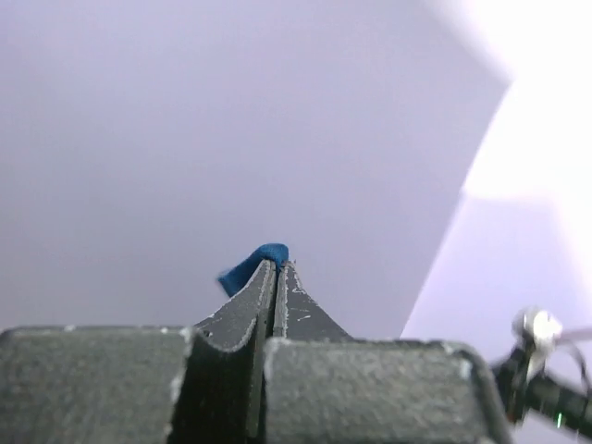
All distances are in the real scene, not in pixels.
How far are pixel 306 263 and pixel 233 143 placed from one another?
327mm

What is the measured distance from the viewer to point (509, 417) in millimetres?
488

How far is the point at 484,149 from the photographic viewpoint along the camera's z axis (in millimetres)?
1041

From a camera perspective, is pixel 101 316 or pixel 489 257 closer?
pixel 101 316

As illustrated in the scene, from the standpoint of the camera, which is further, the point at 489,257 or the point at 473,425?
the point at 489,257

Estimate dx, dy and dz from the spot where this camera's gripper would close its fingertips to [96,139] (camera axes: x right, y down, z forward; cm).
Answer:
(-32.4, -16.0, 44.9)

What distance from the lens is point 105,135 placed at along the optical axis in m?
0.603

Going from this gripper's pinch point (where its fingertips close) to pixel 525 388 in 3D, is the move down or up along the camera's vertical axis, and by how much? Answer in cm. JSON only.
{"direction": "down", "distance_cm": 19.1}

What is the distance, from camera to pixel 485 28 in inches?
35.52

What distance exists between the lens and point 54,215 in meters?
0.599

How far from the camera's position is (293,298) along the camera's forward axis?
10.0 cm

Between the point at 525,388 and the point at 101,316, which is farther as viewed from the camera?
the point at 101,316

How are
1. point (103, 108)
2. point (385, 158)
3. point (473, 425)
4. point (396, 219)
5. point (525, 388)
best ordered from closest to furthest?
point (473, 425)
point (525, 388)
point (103, 108)
point (385, 158)
point (396, 219)

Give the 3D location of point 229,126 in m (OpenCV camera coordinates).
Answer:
(-0.123, -0.186, 0.688)

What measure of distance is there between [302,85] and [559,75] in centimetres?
71.9

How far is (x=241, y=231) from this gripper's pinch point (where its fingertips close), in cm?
61.4

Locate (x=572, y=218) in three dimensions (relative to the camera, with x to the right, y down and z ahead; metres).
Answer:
(0.653, -0.013, 0.843)

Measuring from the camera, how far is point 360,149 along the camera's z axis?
0.835 meters

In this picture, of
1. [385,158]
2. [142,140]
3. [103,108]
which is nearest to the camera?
[103,108]

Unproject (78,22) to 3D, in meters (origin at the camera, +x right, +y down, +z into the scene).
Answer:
(-0.328, -0.306, 0.543)

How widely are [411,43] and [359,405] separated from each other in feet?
3.043

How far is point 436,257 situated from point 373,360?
1.122m

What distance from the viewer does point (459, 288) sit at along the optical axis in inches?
39.22

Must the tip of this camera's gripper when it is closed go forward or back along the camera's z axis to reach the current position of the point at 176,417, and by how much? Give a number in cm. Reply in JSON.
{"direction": "back", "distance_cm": 11.4}

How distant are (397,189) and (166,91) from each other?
22.96 inches

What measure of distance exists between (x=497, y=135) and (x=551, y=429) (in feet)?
2.416

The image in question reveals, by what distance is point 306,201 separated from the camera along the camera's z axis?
31.75 inches
